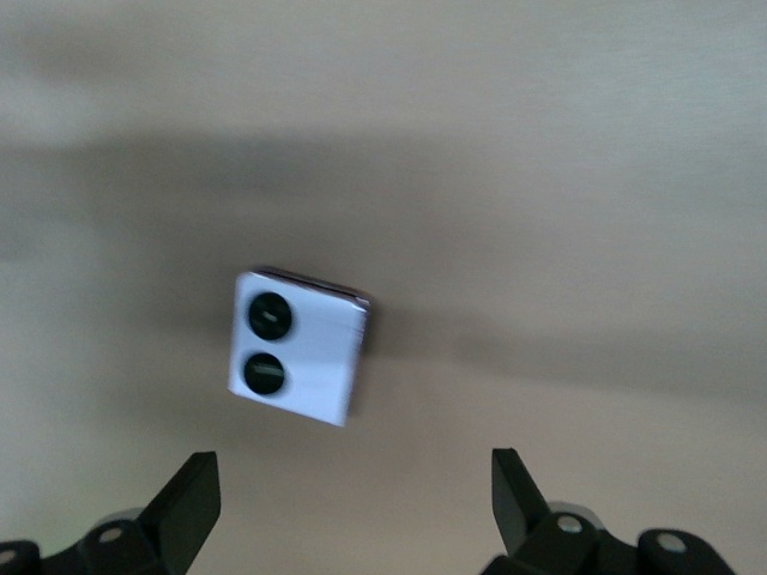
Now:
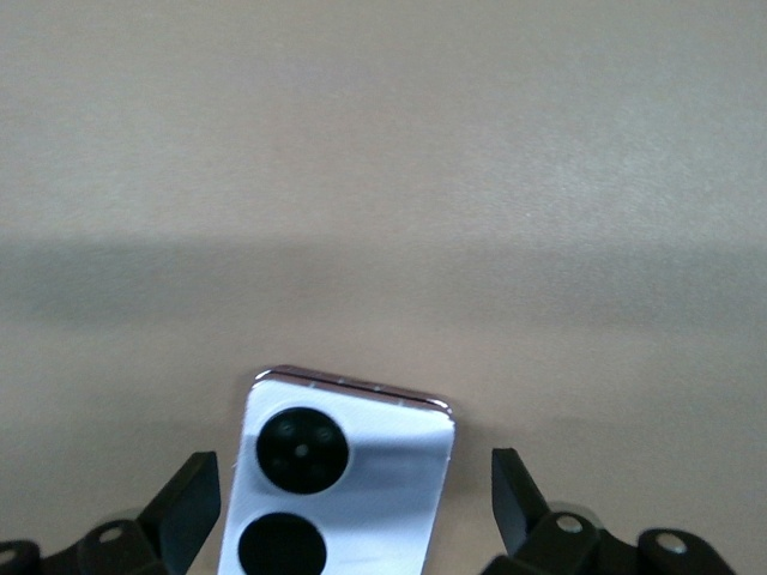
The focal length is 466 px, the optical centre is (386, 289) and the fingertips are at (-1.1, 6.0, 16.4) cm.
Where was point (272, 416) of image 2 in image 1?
[252, 295]
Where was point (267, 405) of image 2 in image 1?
[249, 289]
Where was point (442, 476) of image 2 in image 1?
[353, 340]
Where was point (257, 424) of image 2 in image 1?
[244, 301]
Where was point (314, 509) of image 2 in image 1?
[279, 352]
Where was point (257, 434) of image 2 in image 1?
[244, 305]
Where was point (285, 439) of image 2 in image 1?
[260, 309]
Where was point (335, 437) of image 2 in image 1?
[289, 311]
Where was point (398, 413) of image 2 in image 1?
[326, 299]
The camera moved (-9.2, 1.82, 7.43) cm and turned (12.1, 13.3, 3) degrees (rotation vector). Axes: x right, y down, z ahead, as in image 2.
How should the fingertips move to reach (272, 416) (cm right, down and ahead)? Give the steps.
In image 1: (252, 295)
Lens distortion: small
Corrected for the turn = (252, 295) rotated by (-12.1, -13.3, -3) degrees = (121, 413)
Shift in x = 121 - 272 = -151 px
Pixels from centre = 121 - 386 = -265 px
Depth = (focal length * move right - pixels from centre * move ahead) / shift = (466 * (-9.2) - (-265) * 7.43) / (-151) = (-4287.2 - (-1968.95)) / (-151) = -2318.25 / (-151) = 15.4 cm
Right of the camera = (x - centre x) * depth / focal length = (272 - 386) * 15.4 / 466 = -3.8 cm
Down from the camera = (y - centre y) * depth / focal length = (416 - 289) * 15.4 / 466 = 4.2 cm
Offset = (right, down, depth) - fingertips = (-3.8, 4.2, 15.4) - (-1.1, 6.0, 16.4) = (-2.7, -1.8, -1.0) cm
Between the fingers? no
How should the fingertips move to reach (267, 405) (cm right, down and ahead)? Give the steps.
In image 1: (249, 289)
Lens distortion: small
Corrected for the turn = (249, 289) rotated by (-12.1, -13.3, -3) degrees = (117, 406)
Shift in x = 117 - 267 = -150 px
Pixels from centre = 117 - 386 = -269 px
Depth = (focal length * move right - pixels from centre * move ahead) / shift = (466 * (-9.2) - (-269) * 7.43) / (-150) = (-4287.2 - (-1998.67)) / (-150) = -2288.53 / (-150) = 15.3 cm
Right of the camera = (x - centre x) * depth / focal length = (267 - 386) * 15.3 / 466 = -3.9 cm
Down from the camera = (y - centre y) * depth / focal length = (405 - 289) * 15.3 / 466 = 3.8 cm
Offset = (right, down, depth) - fingertips = (-3.9, 3.8, 15.3) - (-1.1, 6.0, 16.4) = (-2.8, -2.2, -1.1) cm
Between the fingers? no
